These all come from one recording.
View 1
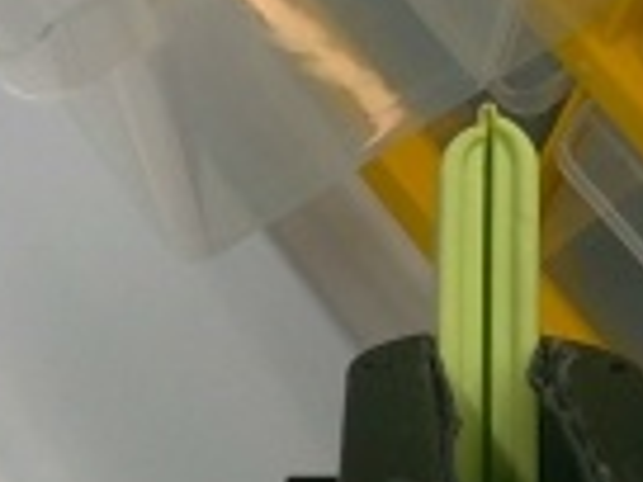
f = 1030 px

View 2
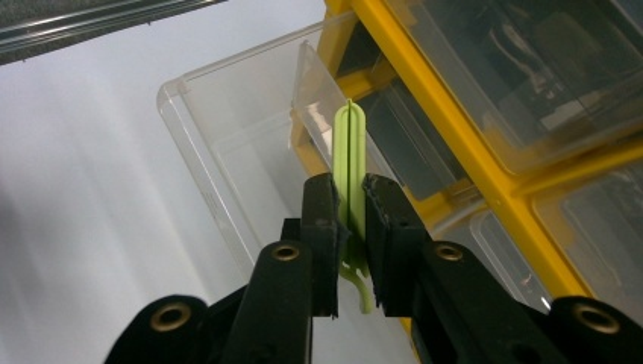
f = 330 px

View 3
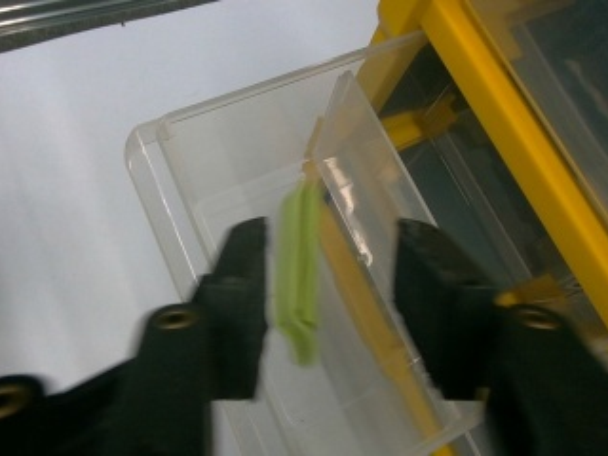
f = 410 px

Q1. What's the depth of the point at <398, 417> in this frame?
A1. 30 cm

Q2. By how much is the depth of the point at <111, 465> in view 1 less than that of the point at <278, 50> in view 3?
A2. 9 cm

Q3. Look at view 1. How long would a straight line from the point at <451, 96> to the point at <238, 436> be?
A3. 14 cm

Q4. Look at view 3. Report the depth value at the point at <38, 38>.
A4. 33 cm

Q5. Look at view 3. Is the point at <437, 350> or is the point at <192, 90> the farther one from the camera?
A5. the point at <192, 90>

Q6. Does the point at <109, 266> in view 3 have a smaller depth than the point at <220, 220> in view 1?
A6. no

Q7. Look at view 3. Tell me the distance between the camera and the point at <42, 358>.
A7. 27 cm

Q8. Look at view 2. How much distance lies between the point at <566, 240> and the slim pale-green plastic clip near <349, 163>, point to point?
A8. 11 cm

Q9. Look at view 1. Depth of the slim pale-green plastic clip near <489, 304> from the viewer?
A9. 9 cm

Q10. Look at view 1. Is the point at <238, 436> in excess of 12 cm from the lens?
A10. yes

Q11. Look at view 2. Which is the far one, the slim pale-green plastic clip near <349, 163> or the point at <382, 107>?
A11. the point at <382, 107>

